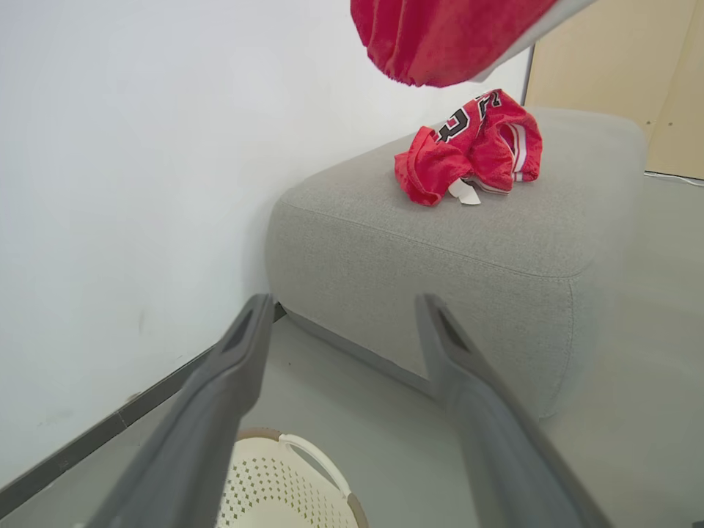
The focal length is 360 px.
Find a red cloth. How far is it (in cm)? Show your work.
Pixel: (483, 149)
Edges: (400, 185), (536, 124)
Size in pixels = sqrt((536 - 400)^2 + (185 - 124)^2) = 149 px
Real size: about 21.7 cm
Depth = focal length * real size / size in pixels = 360 * 21.7 / 149 = 52.4 cm
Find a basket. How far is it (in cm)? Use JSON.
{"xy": [281, 496], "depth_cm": 45.2}
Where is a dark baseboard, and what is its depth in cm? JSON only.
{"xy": [10, 497], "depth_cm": 47.9}
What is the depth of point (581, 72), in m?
1.641
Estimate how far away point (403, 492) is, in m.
0.504
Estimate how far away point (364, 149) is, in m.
0.885
